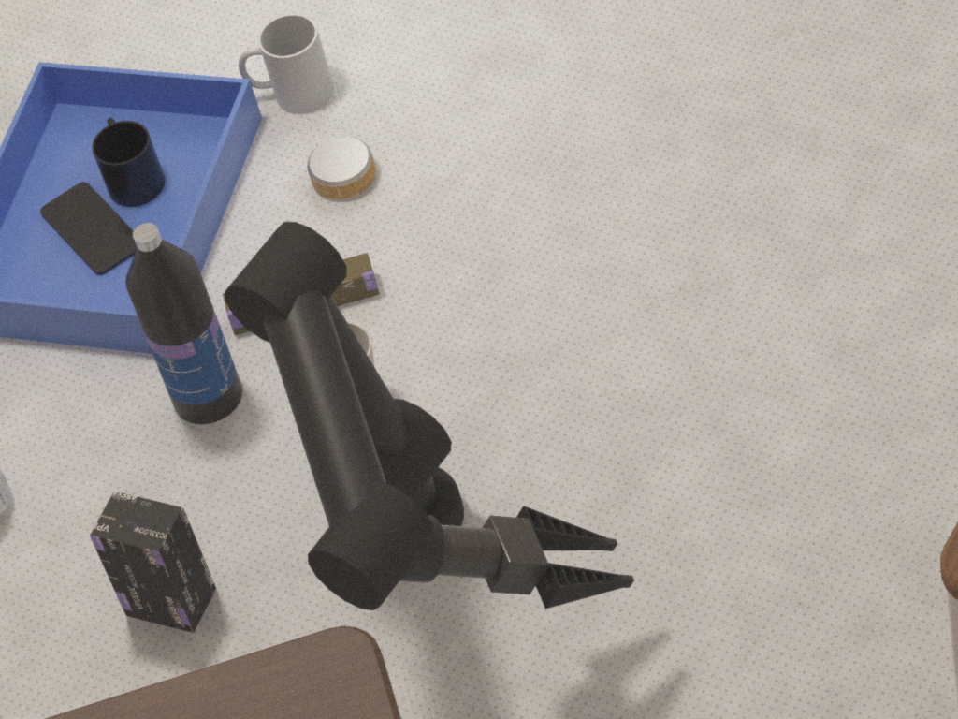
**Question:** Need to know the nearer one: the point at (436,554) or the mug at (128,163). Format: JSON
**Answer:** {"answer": "point at (436,554)"}

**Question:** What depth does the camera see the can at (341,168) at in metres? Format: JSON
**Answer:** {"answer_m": 4.13}

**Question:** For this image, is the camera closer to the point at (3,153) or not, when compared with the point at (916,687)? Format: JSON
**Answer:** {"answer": false}

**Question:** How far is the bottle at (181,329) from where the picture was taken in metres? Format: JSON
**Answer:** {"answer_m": 3.81}

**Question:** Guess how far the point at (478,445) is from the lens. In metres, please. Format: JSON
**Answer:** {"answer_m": 3.86}

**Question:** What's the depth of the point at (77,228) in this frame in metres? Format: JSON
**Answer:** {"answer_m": 4.18}

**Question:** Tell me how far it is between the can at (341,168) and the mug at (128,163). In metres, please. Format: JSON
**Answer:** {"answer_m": 0.27}

